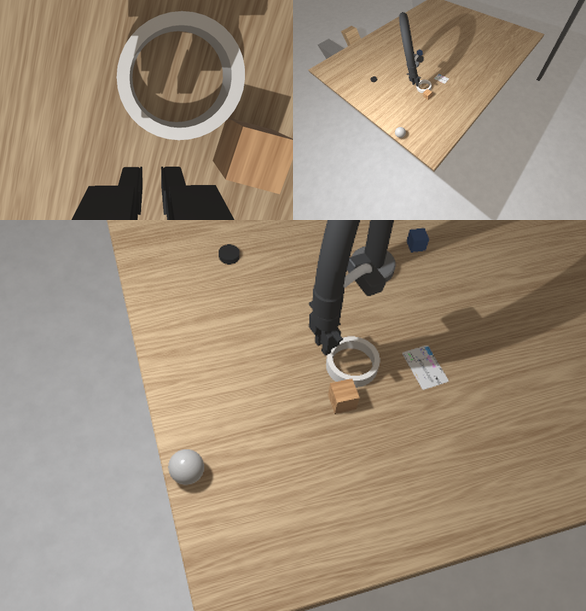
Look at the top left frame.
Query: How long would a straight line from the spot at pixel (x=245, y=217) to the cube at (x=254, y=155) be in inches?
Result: 3.3 in
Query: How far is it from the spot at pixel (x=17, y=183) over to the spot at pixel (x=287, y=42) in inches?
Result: 10.4 in
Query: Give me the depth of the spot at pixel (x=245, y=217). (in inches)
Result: 8.8 in
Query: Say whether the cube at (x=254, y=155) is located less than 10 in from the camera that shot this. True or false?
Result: True
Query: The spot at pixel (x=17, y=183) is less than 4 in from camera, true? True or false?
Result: False
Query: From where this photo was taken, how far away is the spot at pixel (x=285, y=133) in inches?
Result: 8.3 in
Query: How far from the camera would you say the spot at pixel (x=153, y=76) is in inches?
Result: 8.2 in
